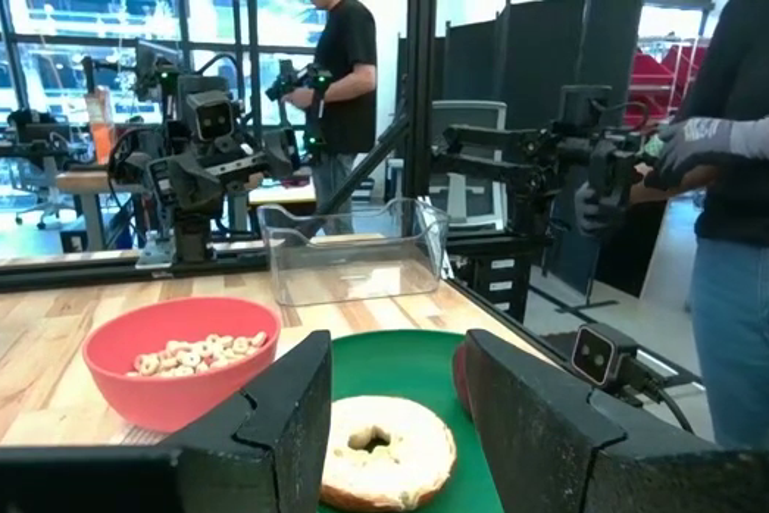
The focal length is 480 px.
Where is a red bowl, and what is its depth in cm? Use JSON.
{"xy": [161, 403], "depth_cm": 32.7}
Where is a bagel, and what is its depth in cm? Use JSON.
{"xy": [391, 446], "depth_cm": 32.2}
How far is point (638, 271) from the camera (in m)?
3.028
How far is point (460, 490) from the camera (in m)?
0.311
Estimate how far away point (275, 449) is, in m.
0.059
